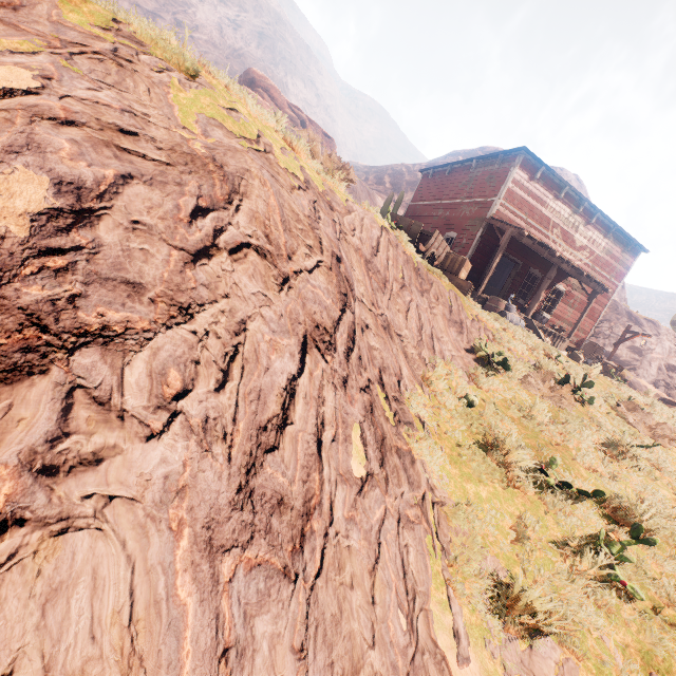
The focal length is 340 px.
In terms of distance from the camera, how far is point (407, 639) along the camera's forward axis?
218 centimetres

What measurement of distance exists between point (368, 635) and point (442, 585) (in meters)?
0.89

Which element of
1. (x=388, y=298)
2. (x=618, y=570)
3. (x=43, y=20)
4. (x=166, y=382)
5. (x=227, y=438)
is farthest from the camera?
(x=388, y=298)

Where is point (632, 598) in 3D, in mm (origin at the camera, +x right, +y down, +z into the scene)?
(2883, 2552, 3312)

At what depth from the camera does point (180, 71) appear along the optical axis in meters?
3.54

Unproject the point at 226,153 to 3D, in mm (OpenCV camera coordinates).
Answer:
(-930, -1538, 2820)

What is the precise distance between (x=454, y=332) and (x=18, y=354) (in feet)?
24.2

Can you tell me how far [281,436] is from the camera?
6.60 feet

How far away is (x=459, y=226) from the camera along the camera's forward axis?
648 inches

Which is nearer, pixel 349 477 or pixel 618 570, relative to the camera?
pixel 349 477

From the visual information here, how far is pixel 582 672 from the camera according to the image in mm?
2625

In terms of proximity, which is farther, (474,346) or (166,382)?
(474,346)

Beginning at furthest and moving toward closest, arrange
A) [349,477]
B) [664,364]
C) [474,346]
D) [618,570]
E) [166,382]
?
[664,364], [474,346], [618,570], [349,477], [166,382]

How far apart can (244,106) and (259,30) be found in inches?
3906

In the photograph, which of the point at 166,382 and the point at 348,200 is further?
the point at 348,200

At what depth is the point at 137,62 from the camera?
3.09 m

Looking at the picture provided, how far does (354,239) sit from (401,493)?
12.4 feet

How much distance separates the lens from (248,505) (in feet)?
5.40

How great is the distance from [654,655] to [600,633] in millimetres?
509

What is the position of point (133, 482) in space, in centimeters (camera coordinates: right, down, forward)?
(-79, 55, 130)

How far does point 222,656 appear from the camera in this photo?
52.4 inches

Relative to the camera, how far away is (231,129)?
345 centimetres

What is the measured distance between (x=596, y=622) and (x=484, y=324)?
6.66m
